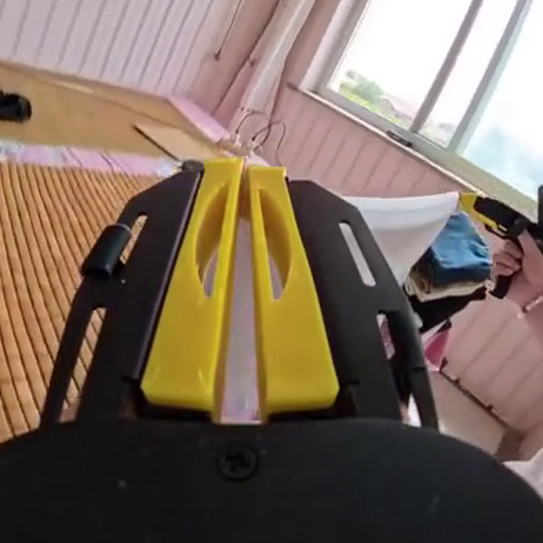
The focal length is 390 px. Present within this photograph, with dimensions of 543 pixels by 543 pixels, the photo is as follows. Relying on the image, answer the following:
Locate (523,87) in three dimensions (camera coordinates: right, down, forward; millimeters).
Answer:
(1475, -947, 1778)

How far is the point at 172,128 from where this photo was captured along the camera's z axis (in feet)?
5.847

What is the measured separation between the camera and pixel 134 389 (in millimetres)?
70

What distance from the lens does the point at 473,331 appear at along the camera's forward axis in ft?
6.979

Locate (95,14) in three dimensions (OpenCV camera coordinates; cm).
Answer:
(-95.5, -131.2, 160.6)

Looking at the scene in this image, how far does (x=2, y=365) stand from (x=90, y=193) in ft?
2.092

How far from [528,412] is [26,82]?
123.53 inches

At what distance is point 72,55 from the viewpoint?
1.697m

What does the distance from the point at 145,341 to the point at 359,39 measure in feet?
9.499

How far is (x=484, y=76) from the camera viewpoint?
1.897 meters

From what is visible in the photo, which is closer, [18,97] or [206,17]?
[18,97]

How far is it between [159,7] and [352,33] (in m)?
1.389

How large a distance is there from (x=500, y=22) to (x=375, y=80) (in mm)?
930

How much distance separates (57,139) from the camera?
1165 mm

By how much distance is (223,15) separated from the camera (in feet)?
6.942

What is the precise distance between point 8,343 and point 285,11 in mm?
2551

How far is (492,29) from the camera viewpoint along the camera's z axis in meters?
1.790

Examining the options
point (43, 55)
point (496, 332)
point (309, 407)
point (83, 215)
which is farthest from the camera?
point (496, 332)

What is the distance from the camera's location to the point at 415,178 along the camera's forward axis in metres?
2.079

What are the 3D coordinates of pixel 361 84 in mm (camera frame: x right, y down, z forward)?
(650, -1266, 2435)

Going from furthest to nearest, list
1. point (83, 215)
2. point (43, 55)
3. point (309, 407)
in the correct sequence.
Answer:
1. point (43, 55)
2. point (83, 215)
3. point (309, 407)

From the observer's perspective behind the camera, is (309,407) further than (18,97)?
No

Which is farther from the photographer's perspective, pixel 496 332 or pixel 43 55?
pixel 496 332
